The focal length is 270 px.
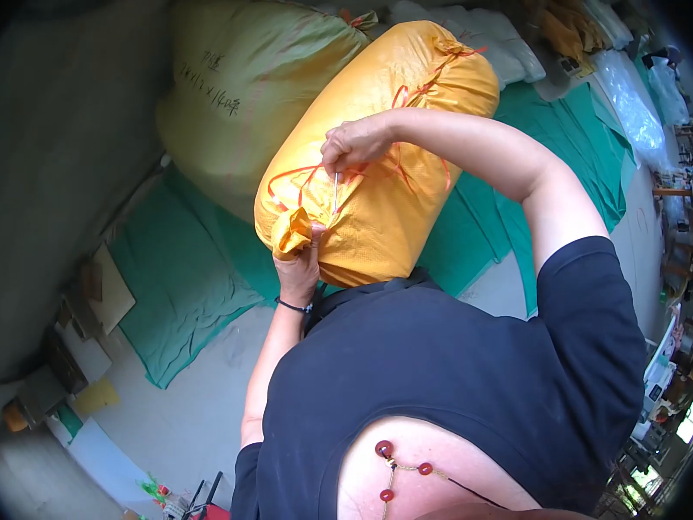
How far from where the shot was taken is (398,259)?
0.464 metres

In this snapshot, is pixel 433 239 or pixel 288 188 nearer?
pixel 288 188

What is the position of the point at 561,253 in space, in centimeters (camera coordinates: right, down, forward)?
(19.1, -0.7, 17.8)

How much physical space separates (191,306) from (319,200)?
4.197 ft

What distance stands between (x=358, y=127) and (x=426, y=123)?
0.299 feet

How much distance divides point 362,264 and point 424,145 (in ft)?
0.694

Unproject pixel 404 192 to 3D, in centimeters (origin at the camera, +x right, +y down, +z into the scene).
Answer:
(9.9, -11.5, 43.8)

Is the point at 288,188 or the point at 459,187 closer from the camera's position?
the point at 288,188

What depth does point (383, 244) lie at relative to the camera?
0.441m

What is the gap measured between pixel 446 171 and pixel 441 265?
979mm

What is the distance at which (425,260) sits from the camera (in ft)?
4.405

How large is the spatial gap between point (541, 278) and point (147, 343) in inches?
74.62

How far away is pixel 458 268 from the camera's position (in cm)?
135.5

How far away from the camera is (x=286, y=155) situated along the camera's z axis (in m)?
0.428

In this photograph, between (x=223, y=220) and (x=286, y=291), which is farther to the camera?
(x=223, y=220)

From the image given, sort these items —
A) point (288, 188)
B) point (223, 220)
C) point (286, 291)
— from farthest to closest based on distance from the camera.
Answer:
point (223, 220), point (288, 188), point (286, 291)

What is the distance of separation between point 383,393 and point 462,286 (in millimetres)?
1337

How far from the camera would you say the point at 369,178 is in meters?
0.400

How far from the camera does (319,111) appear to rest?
43.9 cm

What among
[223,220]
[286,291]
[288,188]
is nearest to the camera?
[286,291]

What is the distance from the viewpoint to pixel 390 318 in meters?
0.237

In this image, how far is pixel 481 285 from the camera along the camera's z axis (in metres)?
1.359

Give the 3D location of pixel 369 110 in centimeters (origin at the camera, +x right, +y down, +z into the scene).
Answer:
(4.3, -26.3, 41.4)
